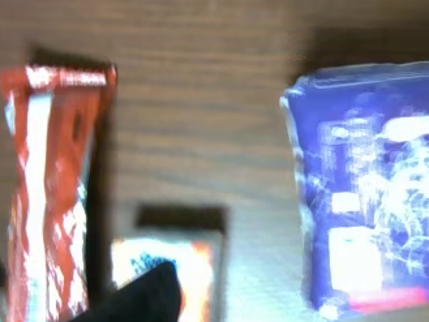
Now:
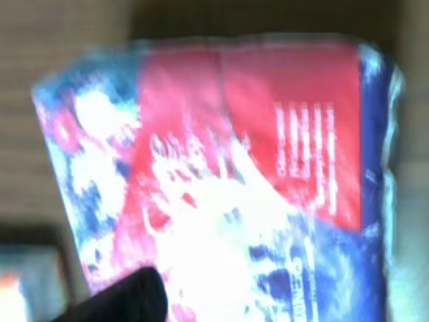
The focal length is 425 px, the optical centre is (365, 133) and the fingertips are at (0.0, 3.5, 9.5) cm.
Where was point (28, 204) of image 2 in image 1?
[201, 189]
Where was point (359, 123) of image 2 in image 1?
out of view
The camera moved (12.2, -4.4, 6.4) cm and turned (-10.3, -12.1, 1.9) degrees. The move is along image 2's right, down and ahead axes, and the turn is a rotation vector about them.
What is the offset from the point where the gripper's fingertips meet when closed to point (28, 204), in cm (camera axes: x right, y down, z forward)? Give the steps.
Same point in image 1: (201, 189)
Lens distortion: small
Corrected for the turn = (201, 189) rotated by (10.3, 12.1, -1.9) degrees = (299, 115)
Parallax in x = 299 - 28 = 271 px
Pixels from centre = 299 - 365 = -66 px
Depth = (focal length × move right - pixels from centre × move ahead) / parallax = (425 × 12.2 - (-66) × 6.4) / 271 = (5185 - (-422.4)) / 271 = 5607.4 / 271 = 20.7 cm
Right of the camera ≈ -16.7 cm
Down from the camera ≈ 3.5 cm
From the fingertips = (right, down, depth) - fingertips = (-16.7, 3.5, 20.7) - (0.0, 3.5, 9.5) = (-16.7, 0.0, 11.2) cm
Between the fingers? no
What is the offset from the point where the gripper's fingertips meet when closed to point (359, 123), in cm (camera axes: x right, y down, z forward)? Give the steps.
Same point in image 1: out of view, so can't triangulate
Estimated depth ≈ 14.5 cm
Right of the camera = (x - centre x) × depth / focal length = (359 - 365) × 14.5 / 425 = -0.2 cm
Down from the camera = (y - centre y) × depth / focal length = (123 - 133) × 14.5 / 425 = -0.3 cm
From the fingertips = (right, down, depth) - fingertips = (-0.2, -0.3, 14.5) - (0.0, 3.5, 9.5) = (-0.2, -3.8, 5.0) cm
Between the fingers? no
